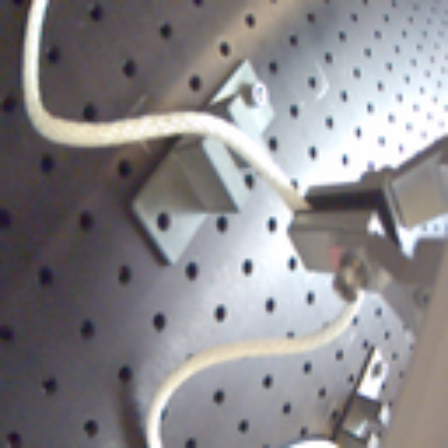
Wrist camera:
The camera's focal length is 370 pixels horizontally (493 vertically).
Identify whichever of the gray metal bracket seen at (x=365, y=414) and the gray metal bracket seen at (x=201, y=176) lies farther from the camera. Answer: the gray metal bracket seen at (x=365, y=414)
